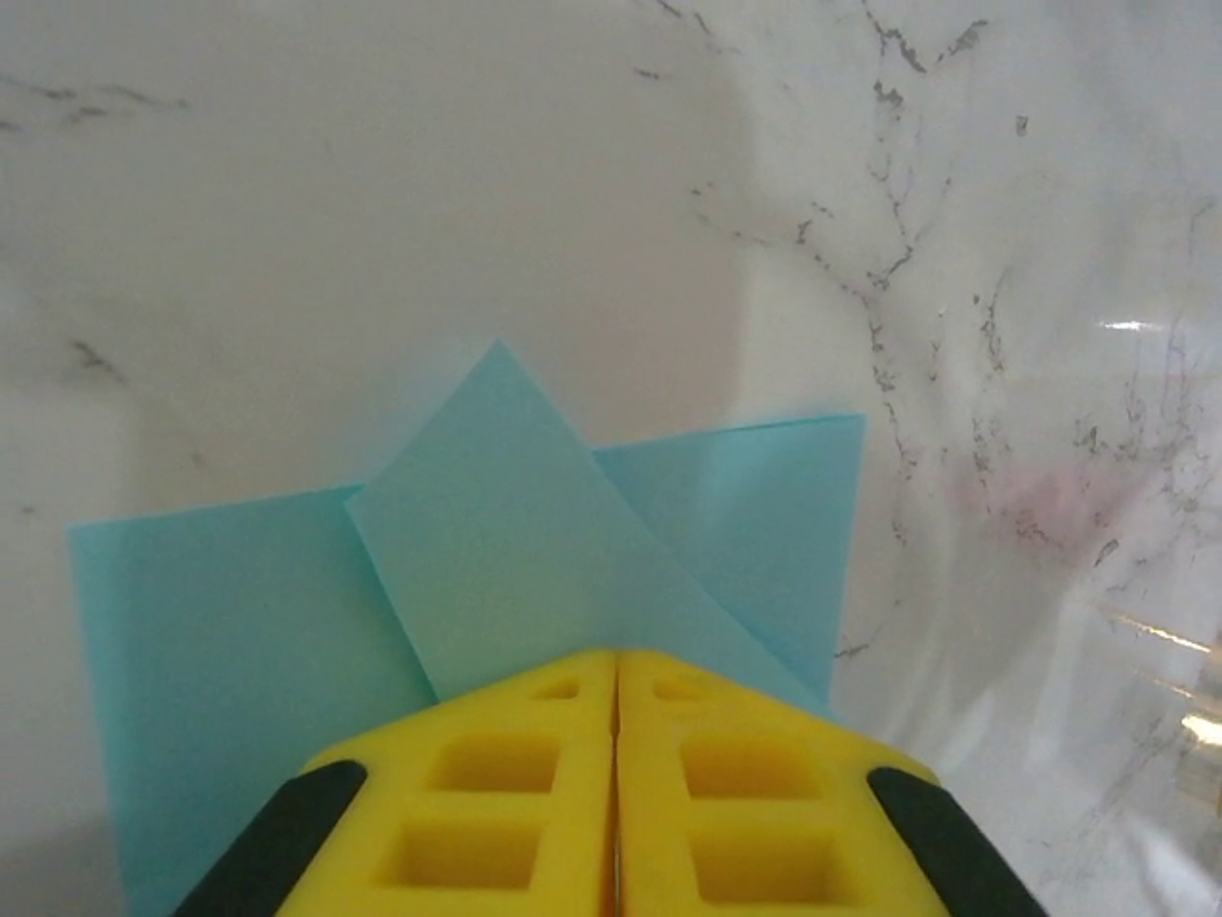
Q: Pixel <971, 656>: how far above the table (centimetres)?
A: 0.0 centimeters
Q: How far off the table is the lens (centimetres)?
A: 6.5 centimeters
